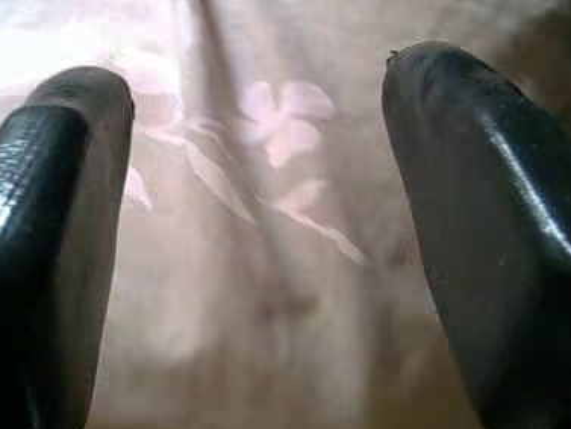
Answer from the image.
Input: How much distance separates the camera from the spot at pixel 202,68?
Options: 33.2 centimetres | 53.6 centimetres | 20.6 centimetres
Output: 20.6 centimetres
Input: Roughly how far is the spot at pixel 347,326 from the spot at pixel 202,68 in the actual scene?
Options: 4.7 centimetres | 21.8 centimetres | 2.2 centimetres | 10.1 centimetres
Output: 10.1 centimetres
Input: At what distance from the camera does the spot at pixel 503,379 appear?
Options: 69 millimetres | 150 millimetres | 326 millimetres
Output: 69 millimetres
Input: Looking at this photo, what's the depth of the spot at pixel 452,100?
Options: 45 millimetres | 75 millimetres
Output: 75 millimetres
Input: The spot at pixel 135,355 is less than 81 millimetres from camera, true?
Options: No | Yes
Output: No
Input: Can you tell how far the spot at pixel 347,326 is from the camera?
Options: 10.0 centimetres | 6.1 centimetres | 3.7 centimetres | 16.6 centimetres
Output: 16.6 centimetres
